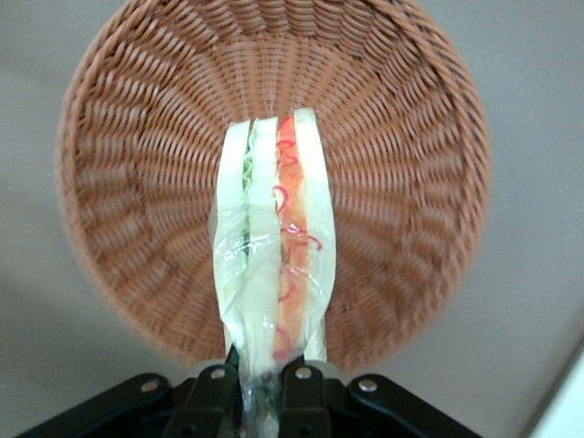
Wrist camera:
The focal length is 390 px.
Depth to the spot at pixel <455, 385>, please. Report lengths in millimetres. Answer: roughly 327 mm
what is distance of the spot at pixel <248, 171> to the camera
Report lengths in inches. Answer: roughly 6.7 in
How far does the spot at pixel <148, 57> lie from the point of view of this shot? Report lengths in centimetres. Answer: roughly 27.2 cm
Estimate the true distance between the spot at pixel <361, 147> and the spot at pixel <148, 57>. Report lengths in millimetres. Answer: roughly 164 mm
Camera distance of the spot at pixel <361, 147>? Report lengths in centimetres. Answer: roughly 28.2 cm
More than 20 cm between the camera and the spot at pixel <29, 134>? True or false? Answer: true
